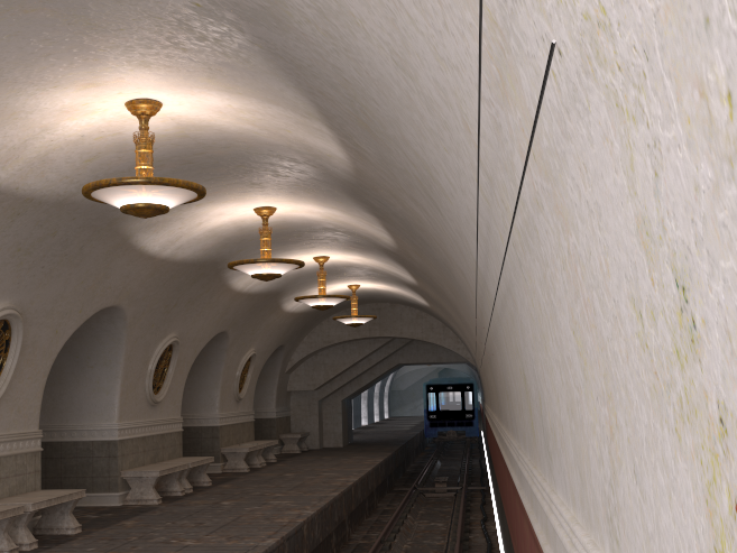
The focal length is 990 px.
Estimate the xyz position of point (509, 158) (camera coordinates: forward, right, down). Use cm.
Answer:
(226, 32, -26)

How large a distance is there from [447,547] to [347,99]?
12478mm

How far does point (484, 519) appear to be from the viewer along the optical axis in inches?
764

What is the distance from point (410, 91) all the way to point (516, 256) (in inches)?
46.6

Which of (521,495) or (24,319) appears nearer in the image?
(521,495)

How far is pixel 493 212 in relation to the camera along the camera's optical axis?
129 inches

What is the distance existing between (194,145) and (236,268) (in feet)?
11.2

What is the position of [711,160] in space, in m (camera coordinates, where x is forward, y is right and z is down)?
(0.77, 0.26, -0.09)

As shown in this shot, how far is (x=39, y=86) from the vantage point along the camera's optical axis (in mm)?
7464

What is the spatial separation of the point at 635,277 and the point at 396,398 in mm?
63751

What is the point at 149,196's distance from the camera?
786 centimetres

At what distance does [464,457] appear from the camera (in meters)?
37.9

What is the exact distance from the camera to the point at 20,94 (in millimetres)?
7492

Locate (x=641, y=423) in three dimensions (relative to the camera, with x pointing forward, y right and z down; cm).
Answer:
(136, 37, 20)

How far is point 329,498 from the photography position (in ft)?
48.9

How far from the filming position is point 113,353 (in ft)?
48.0

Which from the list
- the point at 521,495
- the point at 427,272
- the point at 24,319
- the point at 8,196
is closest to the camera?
the point at 521,495

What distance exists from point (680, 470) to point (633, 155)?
1.18ft

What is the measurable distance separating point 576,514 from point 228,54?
4713mm

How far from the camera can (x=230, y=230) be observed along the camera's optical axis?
14.0m

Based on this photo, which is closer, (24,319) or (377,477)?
(24,319)

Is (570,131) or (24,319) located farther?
(24,319)

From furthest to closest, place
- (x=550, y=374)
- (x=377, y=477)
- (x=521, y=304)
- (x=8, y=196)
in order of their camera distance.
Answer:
1. (x=377, y=477)
2. (x=8, y=196)
3. (x=521, y=304)
4. (x=550, y=374)
